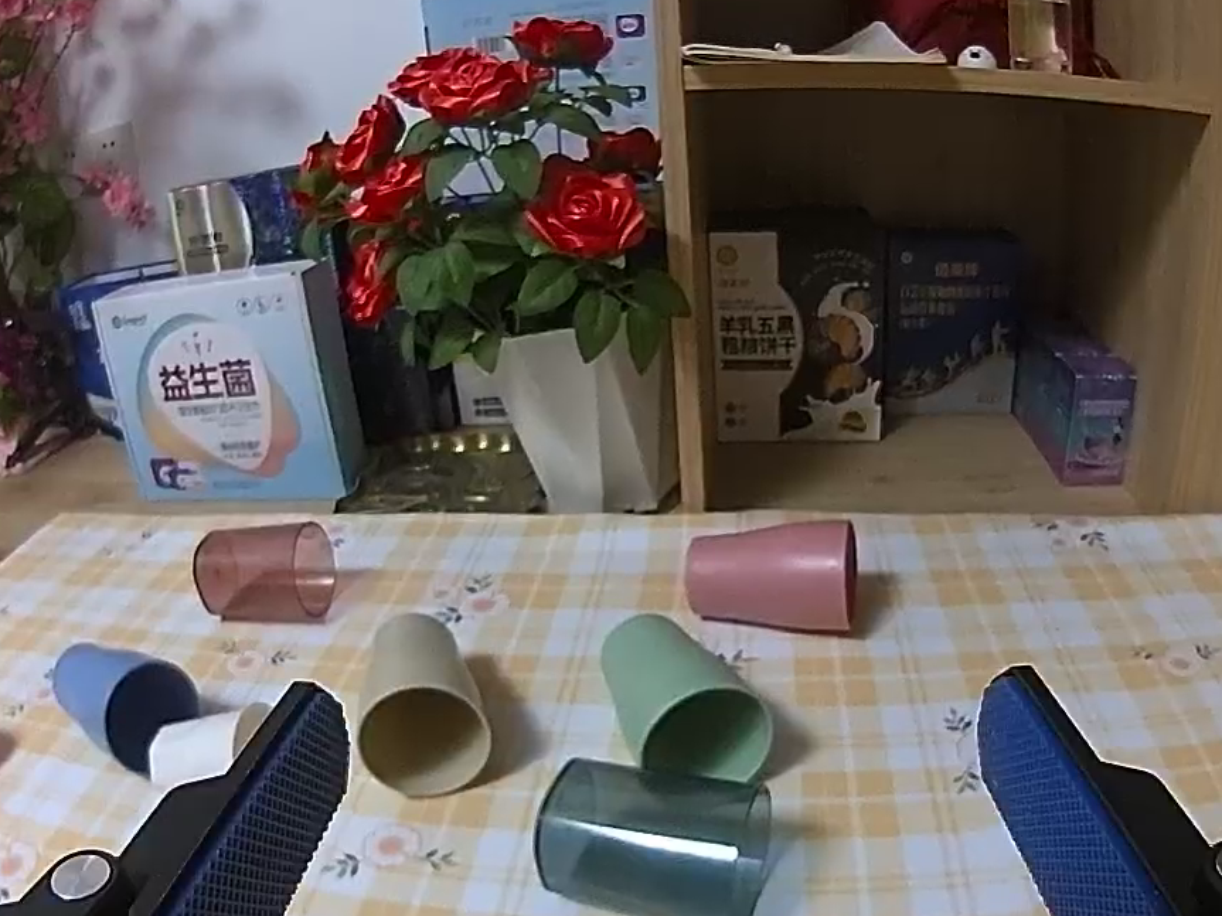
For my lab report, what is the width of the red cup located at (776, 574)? 6.3 cm
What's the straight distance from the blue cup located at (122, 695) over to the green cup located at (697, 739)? 33.2 cm
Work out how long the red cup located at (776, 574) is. 10.9 cm
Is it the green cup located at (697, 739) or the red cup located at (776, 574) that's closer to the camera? the green cup
